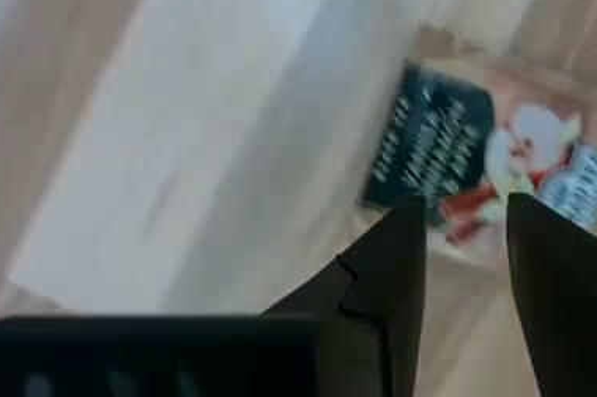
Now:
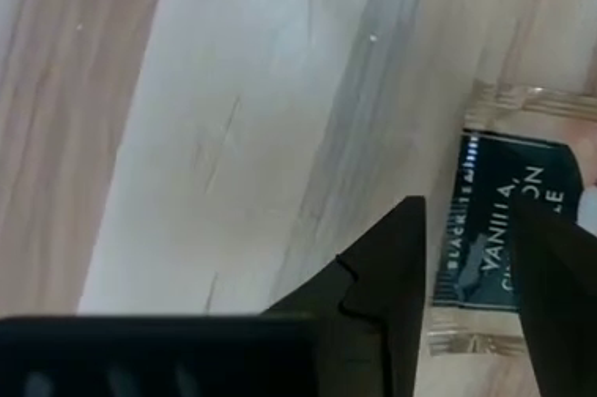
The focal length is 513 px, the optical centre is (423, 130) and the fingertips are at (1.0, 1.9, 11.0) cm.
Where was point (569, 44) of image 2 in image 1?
[503, 13]
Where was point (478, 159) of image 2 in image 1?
[415, 90]
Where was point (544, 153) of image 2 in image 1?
[469, 94]
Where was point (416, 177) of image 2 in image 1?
[363, 97]
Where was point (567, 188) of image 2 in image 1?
[482, 125]
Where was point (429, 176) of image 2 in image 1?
[374, 97]
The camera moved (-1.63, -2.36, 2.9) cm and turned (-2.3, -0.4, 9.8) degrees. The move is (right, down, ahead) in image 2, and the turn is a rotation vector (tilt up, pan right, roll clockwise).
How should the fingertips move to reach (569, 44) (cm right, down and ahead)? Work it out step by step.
Match in image 1: (503, 13)
Lens distortion: small
Corrected for the turn = (503, 13) rotated by (2.3, 0.4, -9.8) degrees = (484, -21)
Shift in x = 484 - 569 = -85 px
Pixels from centre = 484 - 423 = 61 px
Depth = (focal length * move right - pixels from centre * move ahead) / shift = (513 * (-1.63) - 61 * 2.9) / (-85) = (-836.19 - 176.9) / (-85) = -1013.09 / (-85) = 11.9 cm
Right of the camera = (x - centre x) * depth / focal length = (569 - 423) * 11.9 / 513 = 3.4 cm
Down from the camera = (y - centre y) * depth / focal length = (44 - 130) * 11.9 / 513 = -2.0 cm
From the fingertips = (right, down, depth) - fingertips = (3.4, -2.0, 11.9) - (1.0, 1.9, 11.0) = (2.4, -3.9, 0.9) cm
Between the fingers? no
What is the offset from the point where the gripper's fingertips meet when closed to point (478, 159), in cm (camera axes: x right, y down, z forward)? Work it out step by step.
Match in image 1: (415, 90)
Lens distortion: small
Corrected for the turn = (415, 90) rotated by (2.3, 0.4, -9.8) degrees = (410, 71)
Shift in y = 71 - 159 = -88 px
Pixels from centre = 71 - 130 = -59 px
Depth = (focal length * move down - pixels from centre * move ahead) / shift = (513 * (-2.36) - (-59) * 2.9) / (-88) = (-1210.68 - (-171.1)) / (-88) = -1039.58 / (-88) = 11.8 cm
Right of the camera = (x - centre x) * depth / focal length = (478 - 423) * 11.8 / 513 = 1.3 cm
Down from the camera = (y - centre y) * depth / focal length = (159 - 130) * 11.8 / 513 = 0.7 cm
From the fingertips = (right, down, depth) - fingertips = (1.3, 0.7, 11.8) - (1.0, 1.9, 11.0) = (0.3, -1.2, 0.8) cm
Between the fingers? maybe
